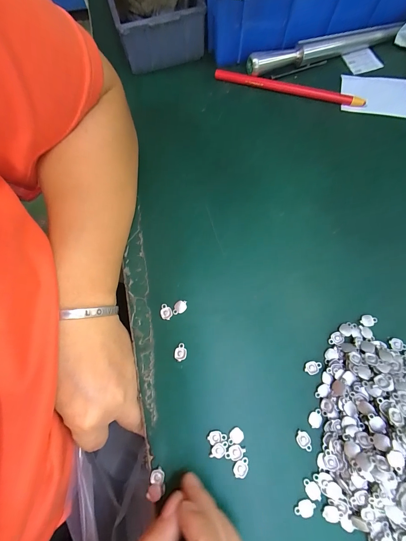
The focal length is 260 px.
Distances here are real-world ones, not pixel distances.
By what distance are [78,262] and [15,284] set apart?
1.74 inches

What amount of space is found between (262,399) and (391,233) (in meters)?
0.190

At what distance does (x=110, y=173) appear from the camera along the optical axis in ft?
0.692

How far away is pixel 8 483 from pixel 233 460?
14.1 cm

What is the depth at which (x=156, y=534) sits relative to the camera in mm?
154

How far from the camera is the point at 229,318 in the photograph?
22.7 cm

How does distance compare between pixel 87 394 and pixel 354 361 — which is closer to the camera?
pixel 87 394

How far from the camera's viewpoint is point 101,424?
0.611 ft

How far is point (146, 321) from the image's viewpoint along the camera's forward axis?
0.227m

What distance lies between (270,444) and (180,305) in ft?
0.415

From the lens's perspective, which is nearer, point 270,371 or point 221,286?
point 270,371

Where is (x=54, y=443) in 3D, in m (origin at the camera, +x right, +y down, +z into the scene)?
(-0.106, 0.123, 0.187)

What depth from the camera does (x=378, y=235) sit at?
240mm

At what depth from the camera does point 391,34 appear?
0.298 m

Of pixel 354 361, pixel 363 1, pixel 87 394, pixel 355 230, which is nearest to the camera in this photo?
pixel 87 394

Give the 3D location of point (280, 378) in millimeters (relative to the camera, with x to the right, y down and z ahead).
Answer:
(63, 88, 213)

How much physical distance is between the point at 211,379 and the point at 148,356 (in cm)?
5.5

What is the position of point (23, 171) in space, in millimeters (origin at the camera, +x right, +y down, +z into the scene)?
(-136, -75, 196)

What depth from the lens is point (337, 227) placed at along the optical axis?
24.4 centimetres

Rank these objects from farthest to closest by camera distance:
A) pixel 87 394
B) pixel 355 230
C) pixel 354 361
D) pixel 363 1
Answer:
pixel 363 1 → pixel 355 230 → pixel 354 361 → pixel 87 394

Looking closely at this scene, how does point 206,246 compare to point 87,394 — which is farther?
point 206,246

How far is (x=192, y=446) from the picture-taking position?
0.653 feet

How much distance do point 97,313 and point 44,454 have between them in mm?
97
